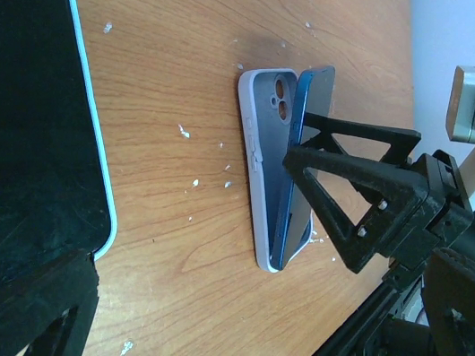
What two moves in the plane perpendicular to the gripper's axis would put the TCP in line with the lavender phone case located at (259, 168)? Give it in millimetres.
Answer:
1 mm to the right; 49 mm down
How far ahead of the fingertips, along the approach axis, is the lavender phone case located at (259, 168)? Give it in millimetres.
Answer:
145 mm
